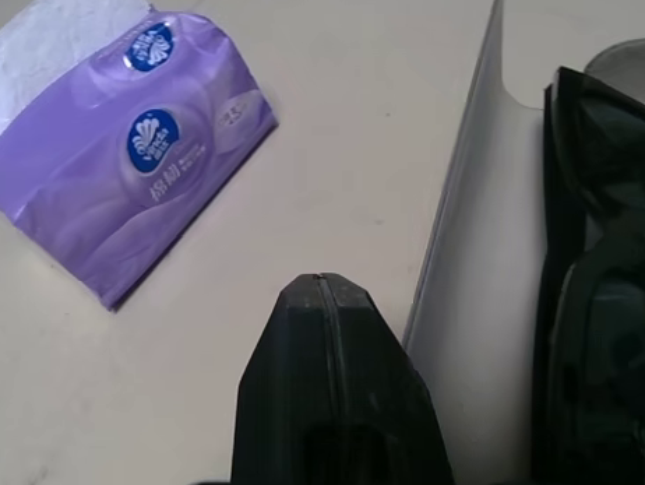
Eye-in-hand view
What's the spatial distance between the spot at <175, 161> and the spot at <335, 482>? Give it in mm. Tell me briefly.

Approximately 173 millimetres.

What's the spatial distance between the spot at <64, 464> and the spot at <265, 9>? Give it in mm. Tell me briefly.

Approximately 275 millimetres.

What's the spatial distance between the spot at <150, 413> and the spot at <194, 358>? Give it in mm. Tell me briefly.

Approximately 25 millimetres.

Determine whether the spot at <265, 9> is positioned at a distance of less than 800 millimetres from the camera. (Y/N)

Y.

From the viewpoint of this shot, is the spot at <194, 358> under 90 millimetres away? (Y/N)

N.

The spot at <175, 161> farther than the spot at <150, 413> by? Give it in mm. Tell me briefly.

32 millimetres.

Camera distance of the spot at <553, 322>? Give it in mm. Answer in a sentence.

It's 122 millimetres away.

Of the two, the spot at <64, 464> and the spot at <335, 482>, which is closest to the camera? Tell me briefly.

Going with the spot at <335, 482>.

